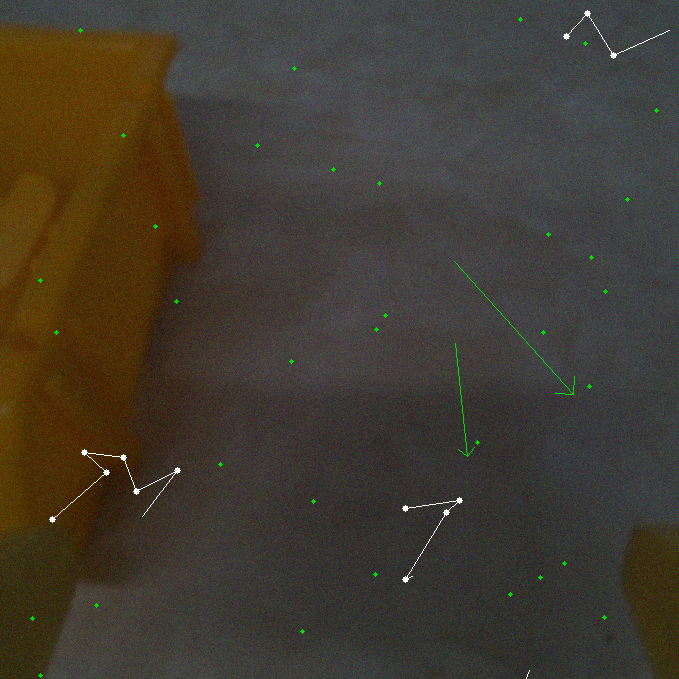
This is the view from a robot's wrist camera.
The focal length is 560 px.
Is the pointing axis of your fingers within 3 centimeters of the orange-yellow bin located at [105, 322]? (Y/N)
N
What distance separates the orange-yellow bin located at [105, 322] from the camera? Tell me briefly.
Around 16.1 centimeters.
